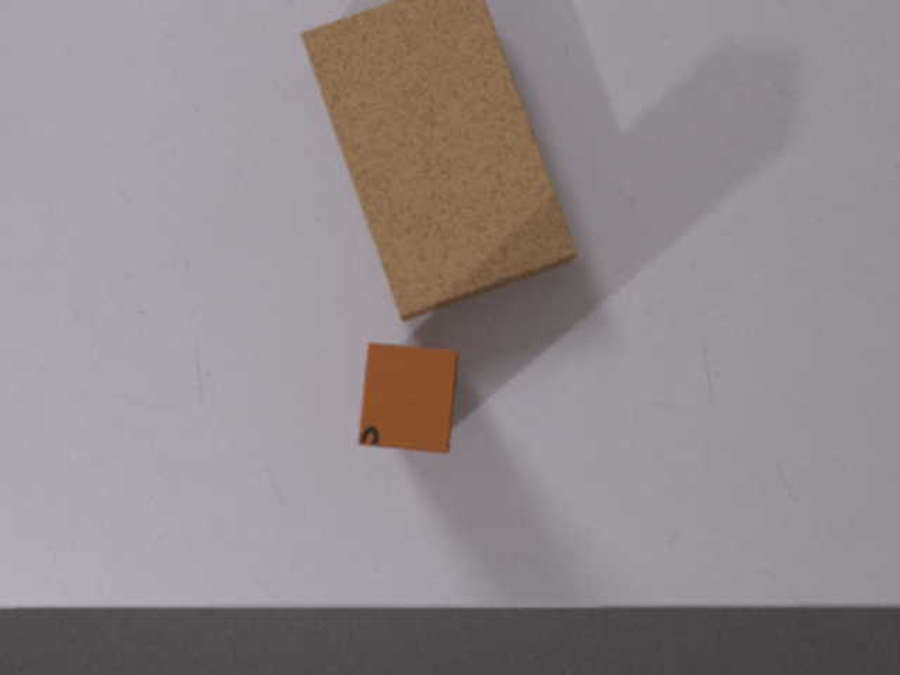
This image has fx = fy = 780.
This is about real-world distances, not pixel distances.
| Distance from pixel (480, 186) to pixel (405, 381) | 11.5cm |
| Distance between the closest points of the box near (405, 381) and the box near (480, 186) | 1.4cm |
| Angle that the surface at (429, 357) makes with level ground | 2° |
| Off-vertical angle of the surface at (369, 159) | 90° |
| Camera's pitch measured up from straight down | 3° |
